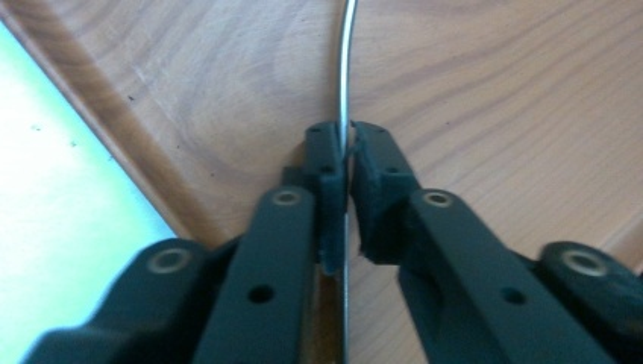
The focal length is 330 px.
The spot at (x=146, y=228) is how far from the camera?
9.8 centimeters
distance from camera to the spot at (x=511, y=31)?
12.0 centimeters
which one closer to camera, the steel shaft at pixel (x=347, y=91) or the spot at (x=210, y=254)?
the spot at (x=210, y=254)
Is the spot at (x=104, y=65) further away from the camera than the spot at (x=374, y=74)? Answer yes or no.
no
